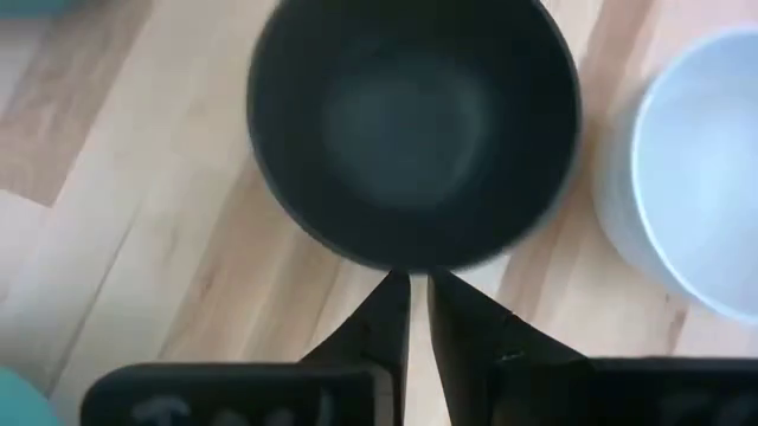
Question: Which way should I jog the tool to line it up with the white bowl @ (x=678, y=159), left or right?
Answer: Right

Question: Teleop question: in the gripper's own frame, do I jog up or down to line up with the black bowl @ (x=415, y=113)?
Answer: Up

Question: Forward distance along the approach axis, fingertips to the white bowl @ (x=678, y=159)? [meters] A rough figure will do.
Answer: 0.16 meters

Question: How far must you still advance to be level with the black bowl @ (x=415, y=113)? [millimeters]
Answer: 136 millimeters

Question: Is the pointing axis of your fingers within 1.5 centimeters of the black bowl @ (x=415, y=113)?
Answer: No

